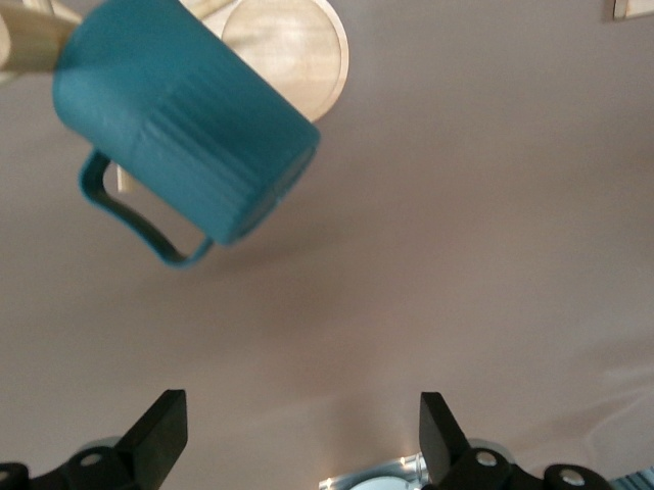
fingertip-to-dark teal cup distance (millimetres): 132
